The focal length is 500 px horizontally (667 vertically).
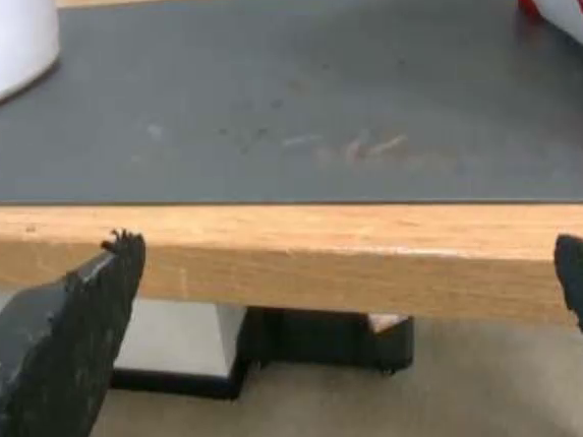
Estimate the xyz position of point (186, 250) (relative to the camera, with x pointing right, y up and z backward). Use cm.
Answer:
(-4.6, -1.1, -22.2)

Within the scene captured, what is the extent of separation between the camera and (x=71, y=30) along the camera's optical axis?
544 mm

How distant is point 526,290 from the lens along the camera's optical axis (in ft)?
0.614

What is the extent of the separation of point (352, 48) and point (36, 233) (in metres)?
0.247

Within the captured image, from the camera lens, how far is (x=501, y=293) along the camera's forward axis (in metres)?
0.191

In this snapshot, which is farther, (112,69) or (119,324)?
(112,69)

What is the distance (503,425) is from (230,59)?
3.380ft

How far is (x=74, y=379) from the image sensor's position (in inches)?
3.79

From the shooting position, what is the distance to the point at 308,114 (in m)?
0.305

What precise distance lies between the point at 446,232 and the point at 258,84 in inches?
7.63

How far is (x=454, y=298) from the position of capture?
0.197 metres

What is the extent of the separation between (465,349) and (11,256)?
126.6cm

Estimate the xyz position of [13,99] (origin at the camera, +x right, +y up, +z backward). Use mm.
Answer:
(-216, 70, -397)

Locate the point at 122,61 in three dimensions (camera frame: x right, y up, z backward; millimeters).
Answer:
(-146, 103, -442)

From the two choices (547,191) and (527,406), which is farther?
(527,406)

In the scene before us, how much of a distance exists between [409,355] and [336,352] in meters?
0.195

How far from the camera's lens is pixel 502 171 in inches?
8.99

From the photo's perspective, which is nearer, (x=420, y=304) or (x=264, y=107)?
(x=420, y=304)

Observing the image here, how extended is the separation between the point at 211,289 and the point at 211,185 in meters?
0.047

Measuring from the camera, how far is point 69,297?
98mm

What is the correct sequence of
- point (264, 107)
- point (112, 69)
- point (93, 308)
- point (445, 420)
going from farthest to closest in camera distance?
point (445, 420)
point (112, 69)
point (264, 107)
point (93, 308)

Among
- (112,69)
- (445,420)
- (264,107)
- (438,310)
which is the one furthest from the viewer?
(445,420)

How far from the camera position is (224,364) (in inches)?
49.84
